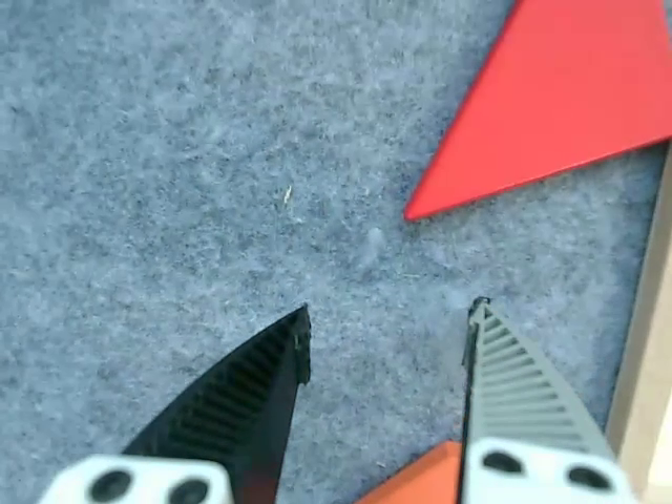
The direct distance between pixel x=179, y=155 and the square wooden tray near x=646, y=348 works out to 5 in.
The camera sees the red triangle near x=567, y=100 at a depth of 4 in.
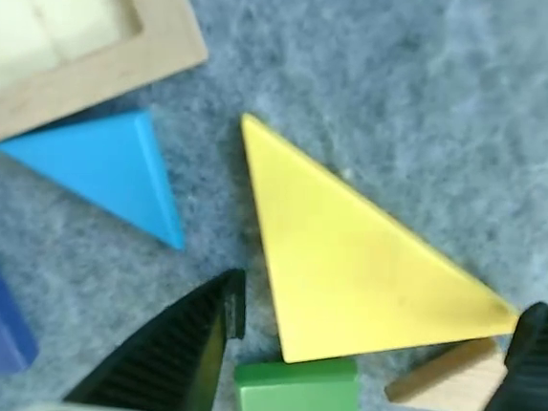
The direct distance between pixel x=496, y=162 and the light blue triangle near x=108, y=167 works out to 4 in.
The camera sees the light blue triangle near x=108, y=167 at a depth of 4 in.
